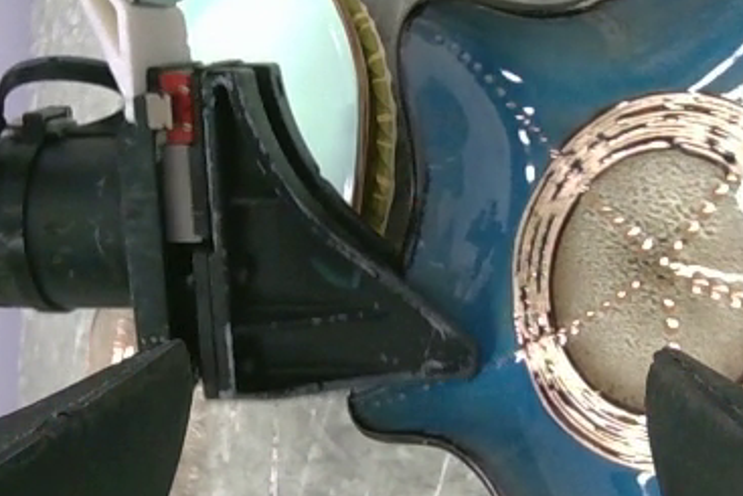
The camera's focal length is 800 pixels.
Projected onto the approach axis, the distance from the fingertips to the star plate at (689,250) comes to 6.1 centimetres.
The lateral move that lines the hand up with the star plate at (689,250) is 7.2 centimetres to the right.
